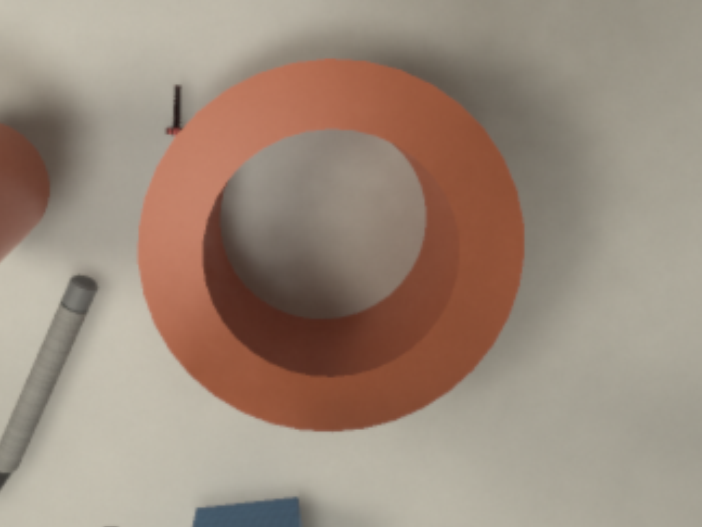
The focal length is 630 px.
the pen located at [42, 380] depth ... 9.1 inches
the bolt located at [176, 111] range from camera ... 8.4 inches
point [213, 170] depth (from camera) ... 7.0 inches
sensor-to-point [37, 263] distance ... 9.0 inches
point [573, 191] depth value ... 9.4 inches
